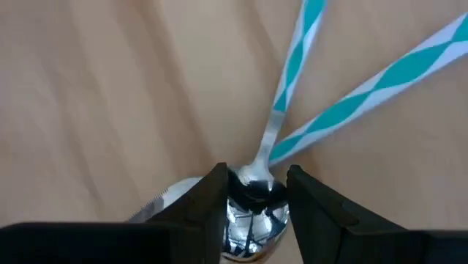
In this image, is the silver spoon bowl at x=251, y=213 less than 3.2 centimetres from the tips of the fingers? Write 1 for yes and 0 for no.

1

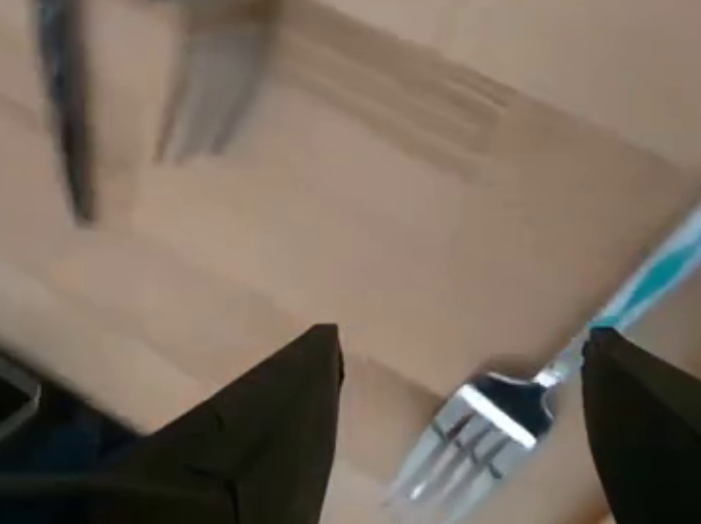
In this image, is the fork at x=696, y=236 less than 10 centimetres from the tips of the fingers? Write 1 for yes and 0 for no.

1

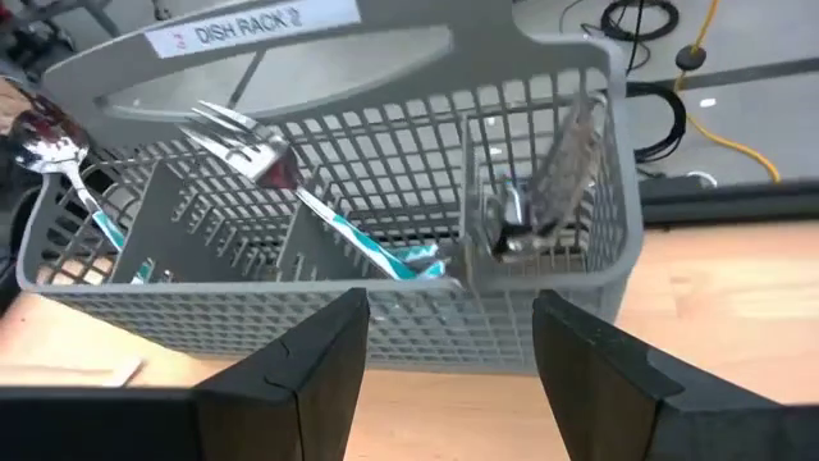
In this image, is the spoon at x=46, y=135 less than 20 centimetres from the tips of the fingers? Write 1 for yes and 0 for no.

0

